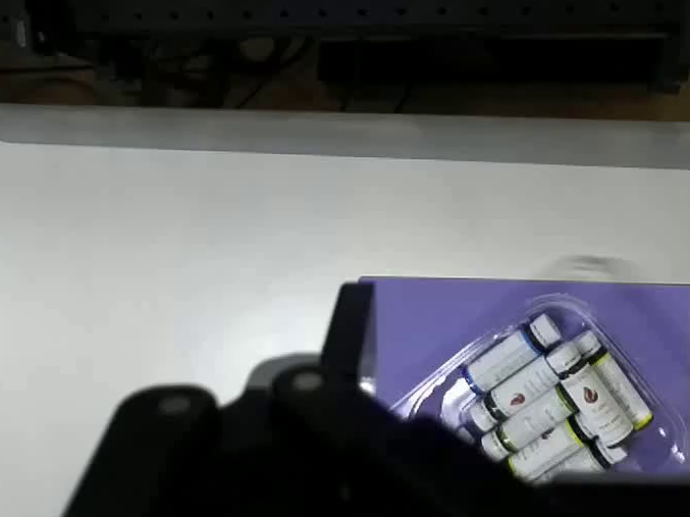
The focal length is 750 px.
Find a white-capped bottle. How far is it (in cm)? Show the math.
Pixel: (595, 353)
Opposite edges: (582, 333), (646, 424)
Size in pixels = √((646 − 582)² + (424 − 333)²) = 111 px
Physical size ≈ 8.1 cm
Depth = focal length × physical size ÷ size in pixels = 750 × 8.1 ÷ 111 = 54.7 cm
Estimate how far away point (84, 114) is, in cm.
63.6
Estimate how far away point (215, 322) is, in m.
0.627
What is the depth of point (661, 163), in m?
0.549
